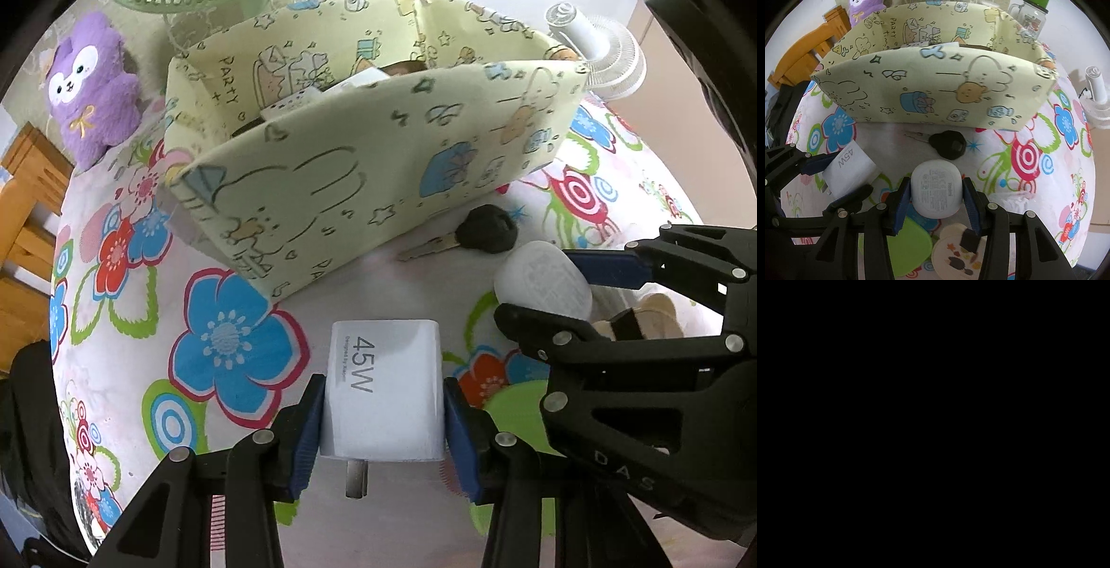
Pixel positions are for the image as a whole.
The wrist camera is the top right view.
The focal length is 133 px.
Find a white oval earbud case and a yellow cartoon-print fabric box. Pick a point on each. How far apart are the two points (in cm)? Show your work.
White oval earbud case: at (936, 189), depth ≈ 10.3 cm
Yellow cartoon-print fabric box: at (937, 94), depth ≈ 8.7 cm
Gap across the image ≈ 7.1 cm
Depth gap = 10.3 - 8.7 = 1.6 cm
Distance = sqrt(gap across the image^2 + depth gap^2) = sqrt(7.1^2 + 1.6^2) = 7.3 cm
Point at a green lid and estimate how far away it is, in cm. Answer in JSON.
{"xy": [911, 245], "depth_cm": 10.8}
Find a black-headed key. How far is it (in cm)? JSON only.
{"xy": [948, 145], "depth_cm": 13.6}
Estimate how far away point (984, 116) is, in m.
0.110
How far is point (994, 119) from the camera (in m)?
0.111
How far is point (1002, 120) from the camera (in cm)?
11.0
